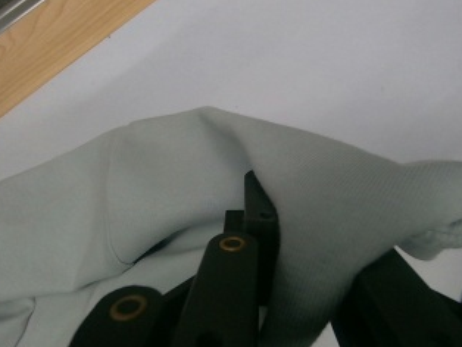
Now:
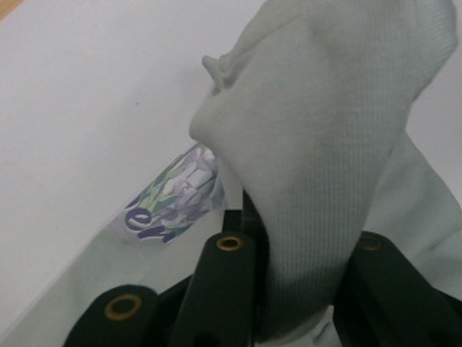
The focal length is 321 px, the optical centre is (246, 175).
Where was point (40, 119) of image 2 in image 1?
[159, 105]
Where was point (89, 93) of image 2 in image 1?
[199, 91]
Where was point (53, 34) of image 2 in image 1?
[177, 35]
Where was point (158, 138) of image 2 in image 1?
hidden
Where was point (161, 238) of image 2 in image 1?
hidden
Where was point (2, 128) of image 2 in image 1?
[128, 106]
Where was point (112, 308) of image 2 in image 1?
on the gripper
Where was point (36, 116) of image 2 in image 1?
[155, 102]
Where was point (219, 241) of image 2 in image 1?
on the gripper
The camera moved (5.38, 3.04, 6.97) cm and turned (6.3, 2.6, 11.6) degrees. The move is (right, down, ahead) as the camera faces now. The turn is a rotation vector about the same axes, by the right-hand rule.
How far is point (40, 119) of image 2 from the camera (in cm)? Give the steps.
In image 1: (159, 105)
Lens distortion: small
With the camera's turn undone = (159, 105) rotated by (-6.3, -2.6, -11.6) degrees = (136, 161)
Shift in x = 136 - 40 = 96 px
Pixels from centre = 136 - 246 = -110 px
Depth = (focal length * move right - pixels from centre * move ahead) / shift = (321 * 5.38 - (-110) * 6.97) / 96 = (1726.98 - (-766.7)) / 96 = 2493.68 / 96 = 26.0 cm
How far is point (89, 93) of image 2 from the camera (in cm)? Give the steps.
In image 1: (199, 91)
Lens distortion: small
With the camera's turn undone = (199, 91) rotated by (-6.3, -2.6, -11.6) degrees = (173, 139)
Shift in x = 173 - 89 = 84 px
Pixels from centre = 173 - 246 = -73 px
Depth = (focal length * move right - pixels from centre * move ahead) / shift = (321 * 5.38 - (-73) * 6.97) / 84 = (1726.98 - (-508.81)) / 84 = 2235.79 / 84 = 26.6 cm
